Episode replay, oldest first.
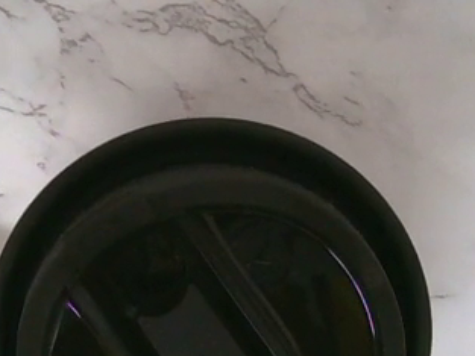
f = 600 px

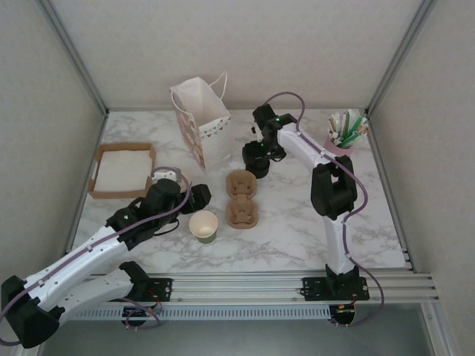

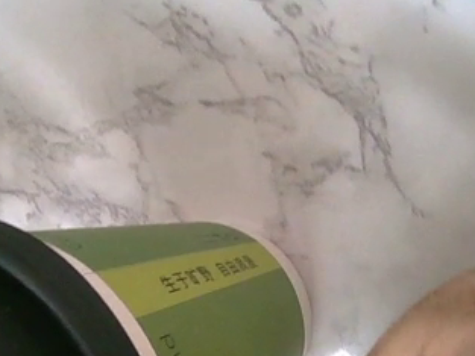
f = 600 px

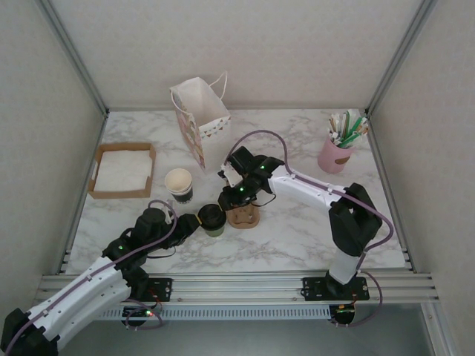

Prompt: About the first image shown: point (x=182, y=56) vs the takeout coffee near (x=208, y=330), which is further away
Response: Point (x=182, y=56)

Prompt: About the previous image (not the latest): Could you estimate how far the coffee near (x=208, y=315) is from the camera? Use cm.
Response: About 12.5 cm

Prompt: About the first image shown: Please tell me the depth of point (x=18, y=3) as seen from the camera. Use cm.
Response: About 16.3 cm

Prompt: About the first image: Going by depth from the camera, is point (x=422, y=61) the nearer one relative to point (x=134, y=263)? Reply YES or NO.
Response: NO

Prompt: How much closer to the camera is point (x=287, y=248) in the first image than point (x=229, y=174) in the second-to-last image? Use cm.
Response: 9.7 cm

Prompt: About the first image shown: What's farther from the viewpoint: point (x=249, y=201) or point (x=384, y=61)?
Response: Point (x=384, y=61)

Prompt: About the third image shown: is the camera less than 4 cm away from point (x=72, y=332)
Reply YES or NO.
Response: NO

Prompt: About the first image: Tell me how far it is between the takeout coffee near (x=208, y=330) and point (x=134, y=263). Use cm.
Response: About 1.8 cm

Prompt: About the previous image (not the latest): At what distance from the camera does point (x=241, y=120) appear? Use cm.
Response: About 19.8 cm

